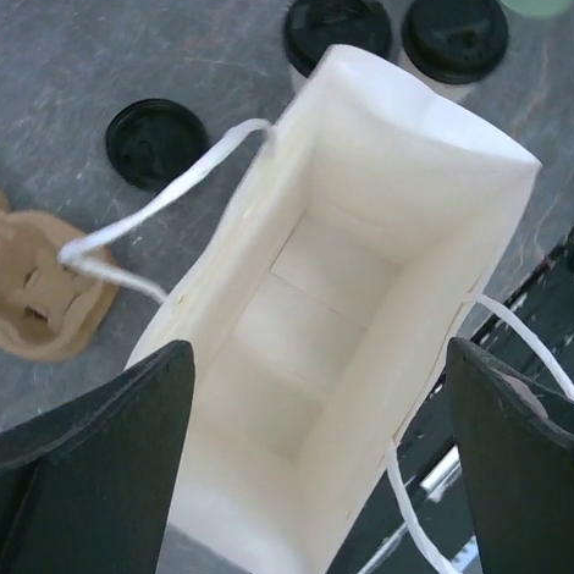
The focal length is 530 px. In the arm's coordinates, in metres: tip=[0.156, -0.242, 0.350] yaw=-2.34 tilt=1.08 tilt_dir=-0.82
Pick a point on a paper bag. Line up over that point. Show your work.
Paper bag: at (314, 305)
Where the gripper would land: (292, 381)
Gap right in the picture: about 0.020 m
Gap up in the picture: about 0.070 m
Picture right, in the arm's axes = (cos(yaw), sin(yaw)) = (cos(-2.34), sin(-2.34)) = (-0.696, -0.718)
Picture up, in the arm's axes = (-sin(yaw), cos(yaw)) = (0.718, -0.696)
Move = gap right * picture right + gap up * picture up = 0.020 * (-0.696, -0.718) + 0.070 * (0.718, -0.696) = (0.036, -0.063) m
Target = tip + move = (0.156, -0.242) + (0.036, -0.063) = (0.192, -0.305) m
Length of the move = sqrt(0.036^2 + (-0.063)^2) = 0.073 m
Lined up before the move (within 0.02 m)? 0.073 >= 0.02, so no
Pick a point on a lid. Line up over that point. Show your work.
Lid: at (155, 137)
Where the gripper would land: (292, 381)
Gap right in the picture: about -0.130 m
Gap up in the picture: about 0.228 m
Picture right, in the arm's axes = (cos(yaw), sin(yaw)) = (cos(-2.34), sin(-2.34)) = (-0.696, -0.718)
Picture up, in the arm's axes = (-sin(yaw), cos(yaw)) = (0.718, -0.696)
Move = gap right * picture right + gap up * picture up = -0.130 * (-0.696, -0.718) + 0.228 * (0.718, -0.696) = (0.254, -0.065) m
Target = tip + move = (0.156, -0.242) + (0.254, -0.065) = (0.410, -0.307) m
Length of the move = sqrt(0.254^2 + (-0.065)^2) = 0.262 m
Lined up before the move (within 0.02 m)? 0.262 >= 0.02, so no
